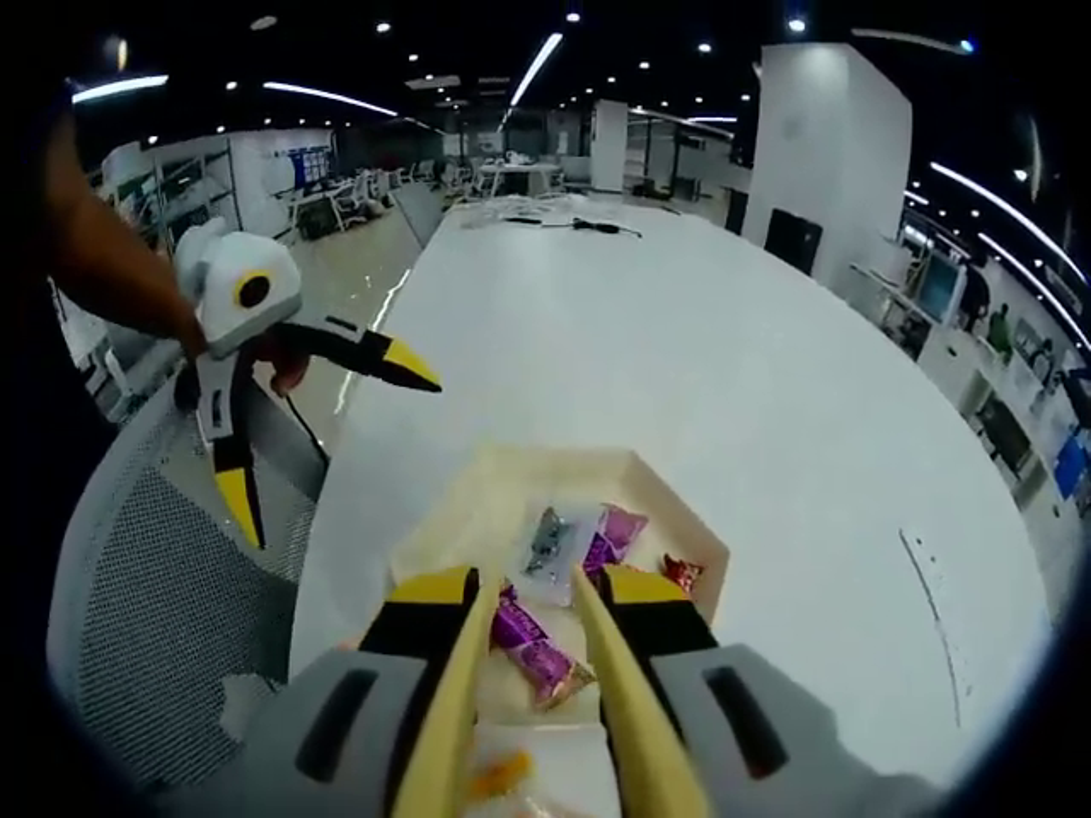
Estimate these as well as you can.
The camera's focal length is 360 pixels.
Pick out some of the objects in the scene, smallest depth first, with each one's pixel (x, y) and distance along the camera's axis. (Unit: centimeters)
1. purple candy: [554, 677]; 16.2 cm
2. red candy: [684, 573]; 20.9 cm
3. purple candy: [600, 553]; 21.8 cm
4. clear plastic packet: [558, 539]; 23.1 cm
5. purple candy: [621, 527]; 23.5 cm
6. beige hexagonal tray: [484, 515]; 25.7 cm
7. white pillar: [609, 133]; 440.6 cm

